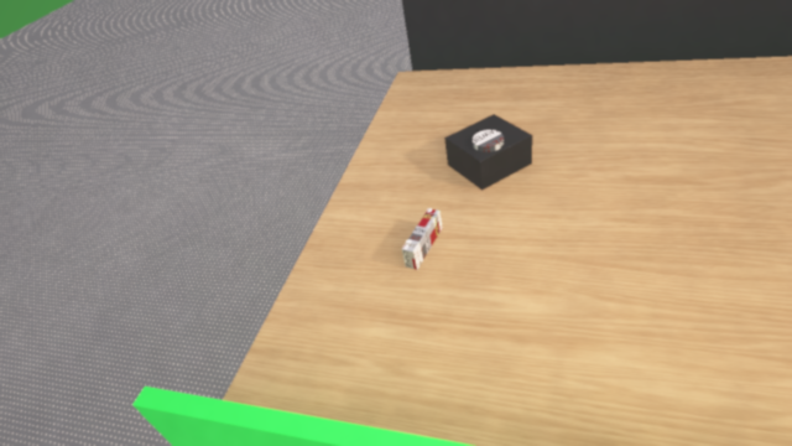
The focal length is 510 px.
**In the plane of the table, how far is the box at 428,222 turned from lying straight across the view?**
approximately 63 deg

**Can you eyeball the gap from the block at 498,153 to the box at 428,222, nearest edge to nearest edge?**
approximately 10.6 cm

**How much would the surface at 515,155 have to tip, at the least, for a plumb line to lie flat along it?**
approximately 0 deg

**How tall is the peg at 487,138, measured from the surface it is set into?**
approximately 1.0 cm

